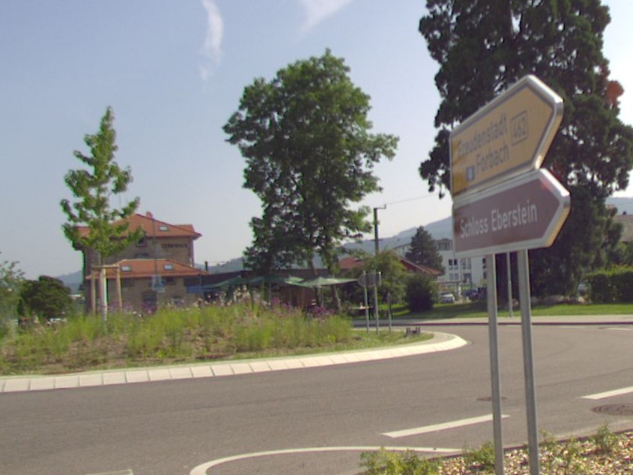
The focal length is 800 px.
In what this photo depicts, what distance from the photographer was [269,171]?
5096 centimetres

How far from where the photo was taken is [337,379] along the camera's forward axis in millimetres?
13007

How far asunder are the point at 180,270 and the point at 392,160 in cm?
3172

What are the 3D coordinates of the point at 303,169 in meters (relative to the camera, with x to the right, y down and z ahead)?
(-0.63, -4.12, 51.17)

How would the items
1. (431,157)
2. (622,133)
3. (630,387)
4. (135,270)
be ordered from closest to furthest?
(630,387) → (622,133) → (431,157) → (135,270)

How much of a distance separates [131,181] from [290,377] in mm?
11611

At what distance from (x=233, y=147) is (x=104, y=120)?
30.3 metres

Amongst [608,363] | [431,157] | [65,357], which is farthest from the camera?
[431,157]

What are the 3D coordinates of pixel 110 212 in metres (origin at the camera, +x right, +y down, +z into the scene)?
(-5.73, -0.66, 24.23)

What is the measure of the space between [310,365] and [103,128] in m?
11.6

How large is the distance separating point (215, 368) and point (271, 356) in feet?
11.3

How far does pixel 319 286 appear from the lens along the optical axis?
48.8 m

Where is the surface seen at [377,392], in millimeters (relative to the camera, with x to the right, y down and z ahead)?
(840, 2075, 10927)

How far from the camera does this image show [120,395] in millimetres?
12211

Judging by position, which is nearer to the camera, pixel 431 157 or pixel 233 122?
pixel 431 157

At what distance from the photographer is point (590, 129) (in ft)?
140

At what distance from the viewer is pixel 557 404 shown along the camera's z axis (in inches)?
360

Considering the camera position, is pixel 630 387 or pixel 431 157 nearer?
pixel 630 387

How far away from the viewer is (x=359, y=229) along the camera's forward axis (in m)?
52.5

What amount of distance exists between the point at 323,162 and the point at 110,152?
2578cm

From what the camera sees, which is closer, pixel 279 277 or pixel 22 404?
pixel 22 404

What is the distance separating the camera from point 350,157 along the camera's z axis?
170 feet

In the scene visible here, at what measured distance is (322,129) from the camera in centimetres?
4760
